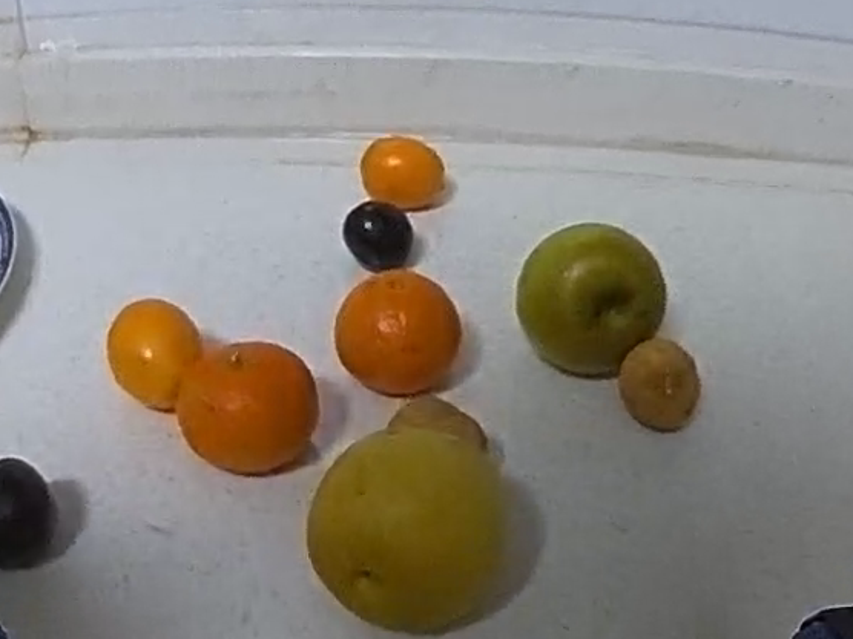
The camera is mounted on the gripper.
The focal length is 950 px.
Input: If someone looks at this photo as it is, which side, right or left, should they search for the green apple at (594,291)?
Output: right
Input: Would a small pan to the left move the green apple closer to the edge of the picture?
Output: yes
